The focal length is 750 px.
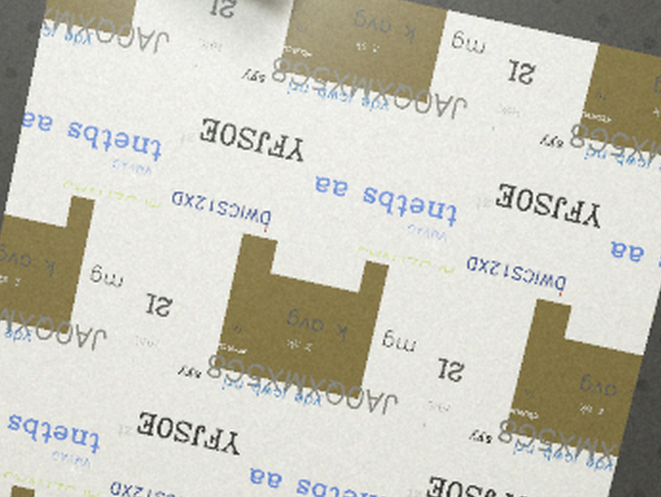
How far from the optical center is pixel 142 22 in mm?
239

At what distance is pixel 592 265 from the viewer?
0.25 meters

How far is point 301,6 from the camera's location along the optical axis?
24.4 cm

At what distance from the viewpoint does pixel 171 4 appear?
9.47 inches

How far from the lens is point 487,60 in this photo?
0.814 ft

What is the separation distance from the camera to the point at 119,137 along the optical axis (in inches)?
9.34

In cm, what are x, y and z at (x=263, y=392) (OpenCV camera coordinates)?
(-2.2, 4.6, 23.8)

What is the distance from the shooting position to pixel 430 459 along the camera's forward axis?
0.791 ft

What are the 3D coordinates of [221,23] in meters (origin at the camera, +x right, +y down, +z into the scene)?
(-0.035, -0.070, 0.242)

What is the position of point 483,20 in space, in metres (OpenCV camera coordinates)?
(0.047, -0.071, 0.248)

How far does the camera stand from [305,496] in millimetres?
237

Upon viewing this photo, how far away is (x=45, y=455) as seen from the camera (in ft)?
0.76
